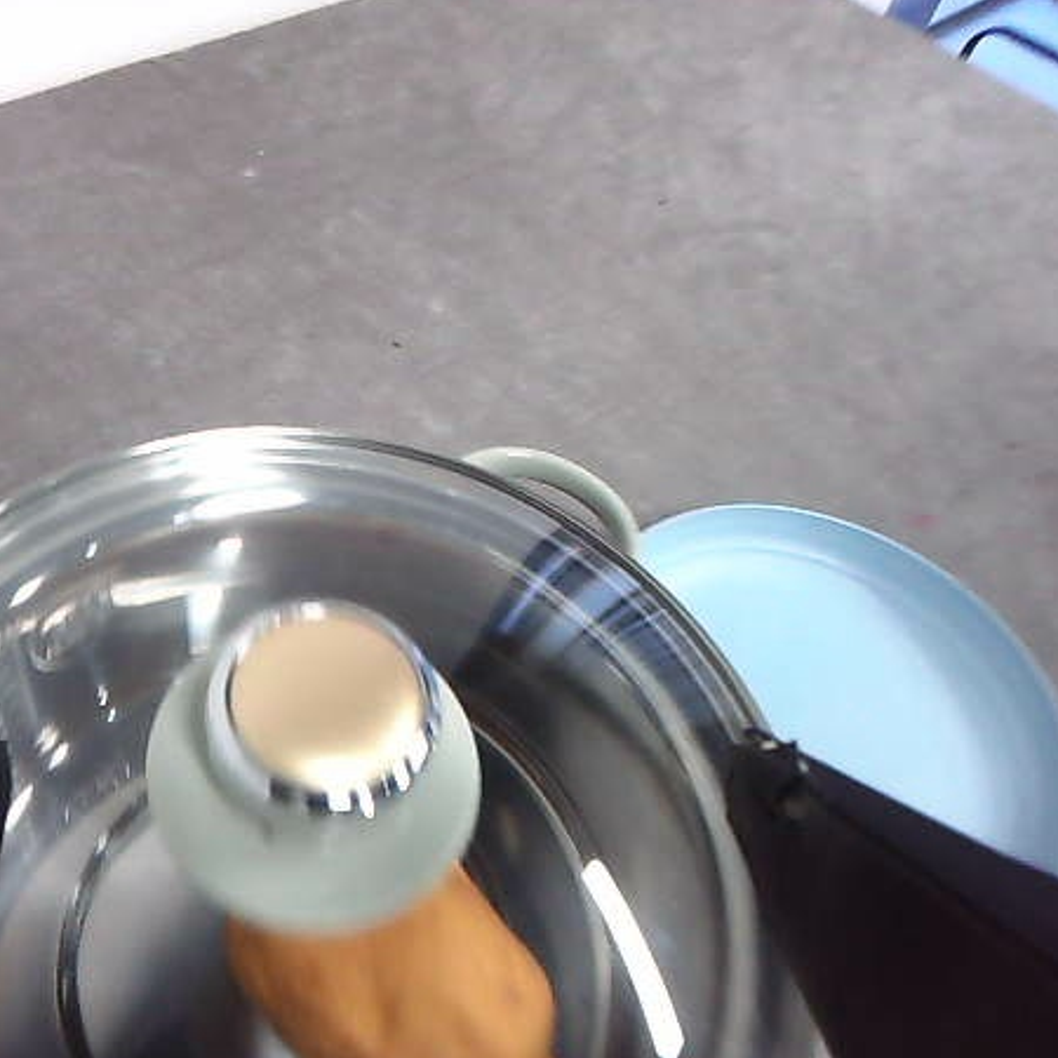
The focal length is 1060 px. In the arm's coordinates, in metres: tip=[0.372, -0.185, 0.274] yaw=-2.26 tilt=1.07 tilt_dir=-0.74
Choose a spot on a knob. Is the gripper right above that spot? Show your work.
Knob: at (313, 760)
Spot straight below the gripper: below the image
Offset right in the image ≈ -0.007 m
Offset up in the image ≈ 0.037 m
Image right, in the arm's axes = (cos(yaw), sin(yaw)) = (cos(-2.26), sin(-2.26)) = (-0.636, -0.772)
Image up, in the arm's axes = (-sin(yaw), cos(yaw)) = (0.772, -0.636)
Move = offset right × image right + offset up × image up = -0.007 × (-0.636, -0.772) + 0.037 × (0.772, -0.636) = (0.033, -0.018) m
New position = tip + move = (0.372, -0.185) + (0.033, -0.018) = (0.405, -0.203) m
Distance to move = √(0.033² + (-0.018)²) = 0.038 m
Lined up (within 0.02 m)? 0.038 ≥ 0.02, so no
